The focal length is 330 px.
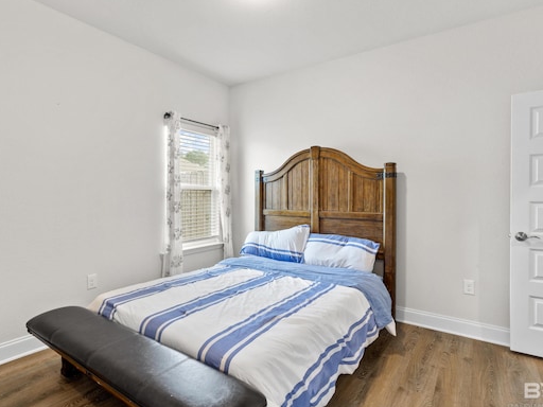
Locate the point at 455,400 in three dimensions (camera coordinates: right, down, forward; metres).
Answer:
(1.07, 1.14, 1.98)

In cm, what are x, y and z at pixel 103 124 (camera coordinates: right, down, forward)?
(-151, -71, 289)

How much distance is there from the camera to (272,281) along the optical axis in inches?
103

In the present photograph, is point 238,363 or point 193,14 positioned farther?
point 193,14

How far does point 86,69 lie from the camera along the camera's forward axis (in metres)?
2.75

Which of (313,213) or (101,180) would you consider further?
(313,213)

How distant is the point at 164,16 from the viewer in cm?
262

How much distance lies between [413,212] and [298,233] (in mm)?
1099

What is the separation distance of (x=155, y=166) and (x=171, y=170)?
0.53 ft

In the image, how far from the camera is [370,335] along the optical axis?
2383 mm

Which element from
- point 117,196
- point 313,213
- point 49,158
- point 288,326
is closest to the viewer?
point 288,326

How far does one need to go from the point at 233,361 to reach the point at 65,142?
7.41 feet

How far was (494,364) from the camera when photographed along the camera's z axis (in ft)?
7.94

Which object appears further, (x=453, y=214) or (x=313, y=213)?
(x=313, y=213)

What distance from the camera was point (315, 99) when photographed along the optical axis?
365 cm

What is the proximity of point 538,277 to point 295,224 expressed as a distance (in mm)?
2078

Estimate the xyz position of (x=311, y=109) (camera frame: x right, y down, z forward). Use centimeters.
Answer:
(43, -104, 368)

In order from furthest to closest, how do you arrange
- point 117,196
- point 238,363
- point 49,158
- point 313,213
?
point 313,213 → point 117,196 → point 49,158 → point 238,363

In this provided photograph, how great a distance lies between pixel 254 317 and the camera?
186 centimetres

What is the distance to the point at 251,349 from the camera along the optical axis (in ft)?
4.95

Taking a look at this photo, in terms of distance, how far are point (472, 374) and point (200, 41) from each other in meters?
3.41

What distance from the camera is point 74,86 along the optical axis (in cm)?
267

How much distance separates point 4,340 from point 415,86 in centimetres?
393
